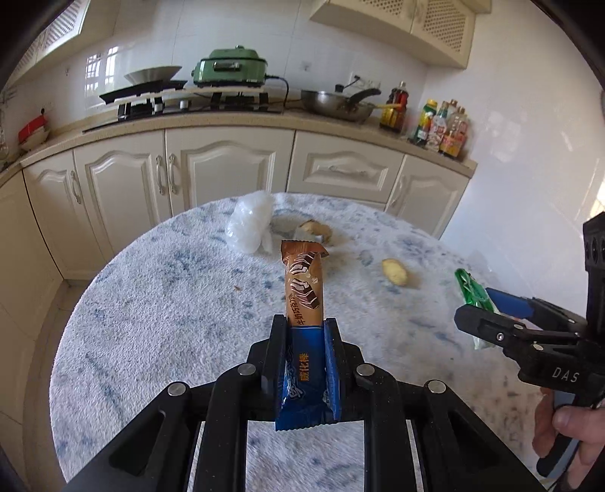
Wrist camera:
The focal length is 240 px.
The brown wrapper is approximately 0.02 m in width.
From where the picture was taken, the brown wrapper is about 0.14 m away.
